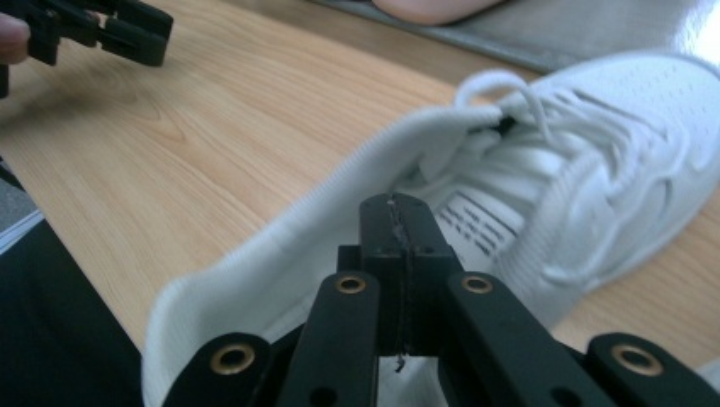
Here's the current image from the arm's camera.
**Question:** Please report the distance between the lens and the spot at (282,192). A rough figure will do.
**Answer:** About 23 centimeters.

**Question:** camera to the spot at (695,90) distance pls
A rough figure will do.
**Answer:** About 16 centimeters.

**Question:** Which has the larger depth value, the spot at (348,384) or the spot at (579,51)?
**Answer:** The spot at (579,51).

